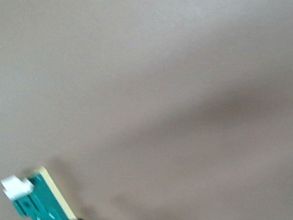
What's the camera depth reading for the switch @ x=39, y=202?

~47.9 centimetres

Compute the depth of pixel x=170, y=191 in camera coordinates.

~48.1 centimetres

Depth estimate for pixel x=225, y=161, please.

~45.1 centimetres

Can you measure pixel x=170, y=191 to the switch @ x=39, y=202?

~18.2 centimetres

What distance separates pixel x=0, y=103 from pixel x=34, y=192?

~13.3 centimetres

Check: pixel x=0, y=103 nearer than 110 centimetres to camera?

yes

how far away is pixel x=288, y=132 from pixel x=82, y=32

~29.8 centimetres

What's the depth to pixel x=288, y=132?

~42.0 centimetres

